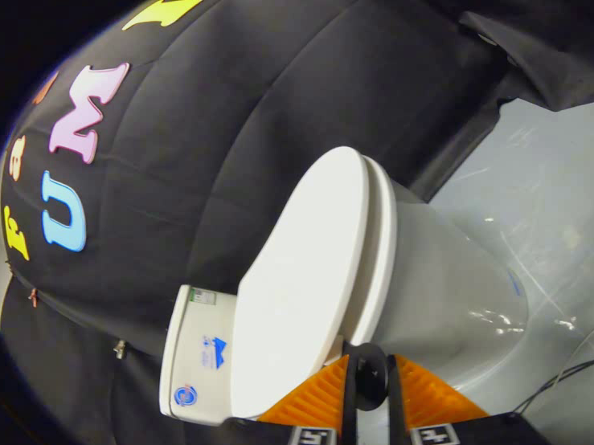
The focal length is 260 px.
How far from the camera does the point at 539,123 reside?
57.0 centimetres

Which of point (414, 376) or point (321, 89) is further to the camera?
point (321, 89)

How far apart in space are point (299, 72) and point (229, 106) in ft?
0.703

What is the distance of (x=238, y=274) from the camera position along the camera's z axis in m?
0.926

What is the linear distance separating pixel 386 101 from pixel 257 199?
0.523m

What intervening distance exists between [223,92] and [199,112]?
0.089 metres

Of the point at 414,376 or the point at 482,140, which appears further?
the point at 482,140

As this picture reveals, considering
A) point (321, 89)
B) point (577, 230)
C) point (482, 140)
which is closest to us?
point (577, 230)

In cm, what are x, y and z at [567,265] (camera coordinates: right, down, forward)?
(62.0, 9.9, 34.7)

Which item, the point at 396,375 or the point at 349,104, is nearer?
the point at 396,375

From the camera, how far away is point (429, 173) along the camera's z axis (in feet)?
3.142

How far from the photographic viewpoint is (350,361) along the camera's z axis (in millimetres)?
120

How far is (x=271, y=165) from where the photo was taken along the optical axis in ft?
2.469

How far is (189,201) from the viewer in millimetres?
771

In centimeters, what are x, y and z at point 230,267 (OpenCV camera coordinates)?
(-24.9, 17.8, 90.9)

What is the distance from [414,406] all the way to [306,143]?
74.7 cm

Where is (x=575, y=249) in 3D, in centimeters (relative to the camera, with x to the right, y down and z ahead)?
(64.7, 5.2, 33.7)

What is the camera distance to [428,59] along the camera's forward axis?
23.51 inches

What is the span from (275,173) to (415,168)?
1.787 ft

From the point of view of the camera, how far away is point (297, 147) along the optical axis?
2.409 ft

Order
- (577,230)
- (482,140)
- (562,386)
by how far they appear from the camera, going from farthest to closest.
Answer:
(482,140), (577,230), (562,386)

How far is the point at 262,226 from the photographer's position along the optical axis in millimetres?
846

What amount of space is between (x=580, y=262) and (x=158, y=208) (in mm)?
1197
